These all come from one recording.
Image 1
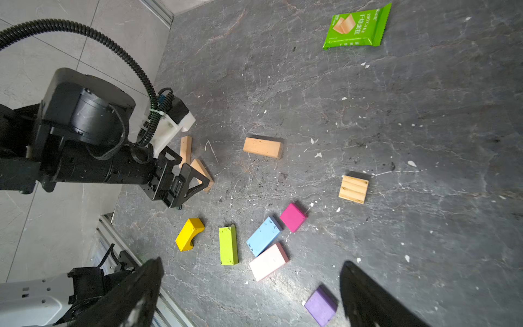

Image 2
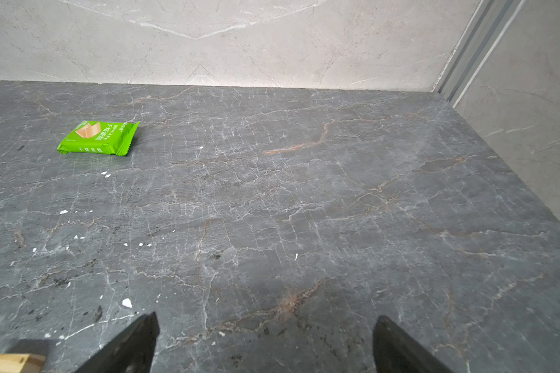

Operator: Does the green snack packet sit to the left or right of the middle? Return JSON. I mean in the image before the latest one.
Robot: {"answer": "right"}
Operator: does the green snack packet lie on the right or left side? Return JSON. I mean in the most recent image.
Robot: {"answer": "left"}
